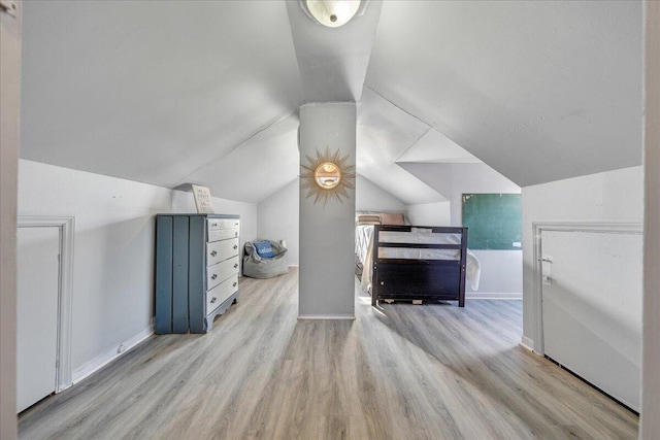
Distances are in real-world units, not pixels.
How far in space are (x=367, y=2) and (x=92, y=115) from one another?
1557 millimetres

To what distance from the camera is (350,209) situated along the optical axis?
2631 millimetres

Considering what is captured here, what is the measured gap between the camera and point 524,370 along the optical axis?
1.76 meters

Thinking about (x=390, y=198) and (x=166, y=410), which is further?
(x=390, y=198)

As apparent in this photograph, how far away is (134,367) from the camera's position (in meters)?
1.76

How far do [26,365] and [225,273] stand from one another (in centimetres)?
151

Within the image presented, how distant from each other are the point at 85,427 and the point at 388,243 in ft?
9.14

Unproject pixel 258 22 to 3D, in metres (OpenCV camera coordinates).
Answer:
(-0.40, -1.11, 1.45)

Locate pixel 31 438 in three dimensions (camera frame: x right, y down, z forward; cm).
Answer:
(-137, 100, 118)

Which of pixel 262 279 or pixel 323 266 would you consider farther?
pixel 262 279

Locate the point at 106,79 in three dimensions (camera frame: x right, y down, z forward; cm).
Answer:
(-106, -66, 122)

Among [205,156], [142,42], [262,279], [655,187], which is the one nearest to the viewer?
[655,187]

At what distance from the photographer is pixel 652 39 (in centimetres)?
40

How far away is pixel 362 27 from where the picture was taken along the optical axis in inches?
62.0

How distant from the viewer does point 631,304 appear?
4.49ft

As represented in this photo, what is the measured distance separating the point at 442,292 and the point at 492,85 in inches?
93.6

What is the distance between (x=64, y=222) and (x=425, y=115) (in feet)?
8.73

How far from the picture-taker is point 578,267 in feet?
5.50

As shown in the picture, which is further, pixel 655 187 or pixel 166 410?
pixel 166 410

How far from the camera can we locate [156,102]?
154 centimetres

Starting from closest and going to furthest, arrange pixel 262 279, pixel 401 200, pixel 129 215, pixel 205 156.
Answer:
pixel 129 215, pixel 205 156, pixel 262 279, pixel 401 200

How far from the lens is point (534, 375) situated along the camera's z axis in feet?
5.58

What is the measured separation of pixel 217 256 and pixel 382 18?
2331 millimetres
